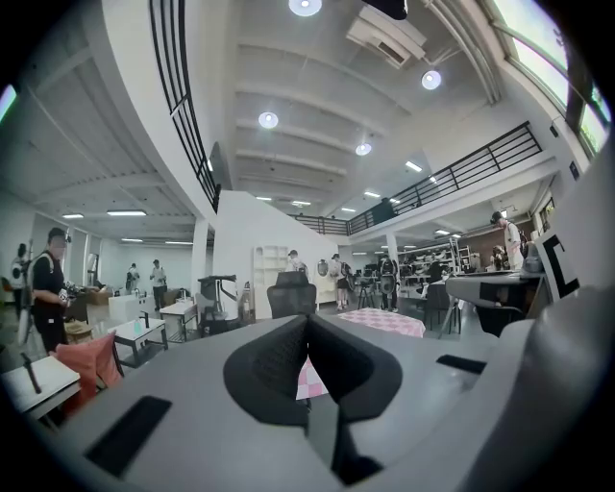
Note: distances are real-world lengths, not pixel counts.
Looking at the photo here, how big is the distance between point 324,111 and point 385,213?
464.8cm

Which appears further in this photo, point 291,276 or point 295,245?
point 295,245

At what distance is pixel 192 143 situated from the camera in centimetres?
213.8

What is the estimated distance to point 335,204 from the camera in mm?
9384

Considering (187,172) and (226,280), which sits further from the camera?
(226,280)

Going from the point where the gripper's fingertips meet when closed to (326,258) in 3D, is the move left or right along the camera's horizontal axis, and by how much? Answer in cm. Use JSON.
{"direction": "right", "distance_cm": 73.9}

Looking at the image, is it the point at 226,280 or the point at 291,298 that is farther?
the point at 226,280

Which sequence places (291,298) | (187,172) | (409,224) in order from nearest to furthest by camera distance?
(291,298), (187,172), (409,224)

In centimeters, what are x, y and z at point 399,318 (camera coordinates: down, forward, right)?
(62.0, 99.0, 76.5)

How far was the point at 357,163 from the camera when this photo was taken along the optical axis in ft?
22.94

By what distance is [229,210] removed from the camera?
4187 millimetres

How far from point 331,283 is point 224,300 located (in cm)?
354.2

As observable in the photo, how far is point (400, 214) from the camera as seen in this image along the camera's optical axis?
4.86 meters

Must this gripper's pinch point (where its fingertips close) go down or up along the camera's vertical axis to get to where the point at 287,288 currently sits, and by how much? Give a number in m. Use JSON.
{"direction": "down", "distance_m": 0.448}

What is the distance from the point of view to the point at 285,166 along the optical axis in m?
6.90

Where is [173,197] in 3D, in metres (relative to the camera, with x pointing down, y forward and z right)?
(-0.944, 2.351, -2.748)

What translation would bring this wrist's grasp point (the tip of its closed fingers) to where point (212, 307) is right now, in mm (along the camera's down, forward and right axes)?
(1194, 2260, -1769)

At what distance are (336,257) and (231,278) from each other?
11.264ft

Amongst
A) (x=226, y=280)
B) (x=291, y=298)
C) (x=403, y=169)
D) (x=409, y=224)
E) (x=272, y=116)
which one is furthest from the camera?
(x=403, y=169)

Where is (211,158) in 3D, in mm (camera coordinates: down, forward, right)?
(-3670, 5157, -4045)

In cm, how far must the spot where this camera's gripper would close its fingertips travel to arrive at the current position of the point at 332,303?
561.3

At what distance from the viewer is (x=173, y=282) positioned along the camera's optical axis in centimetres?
454.2

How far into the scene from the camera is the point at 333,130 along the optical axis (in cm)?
501.1

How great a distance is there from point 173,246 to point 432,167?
34.985ft

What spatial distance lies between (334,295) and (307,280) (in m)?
3.95

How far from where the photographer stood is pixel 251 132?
4802 mm

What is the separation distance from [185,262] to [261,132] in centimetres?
613.5
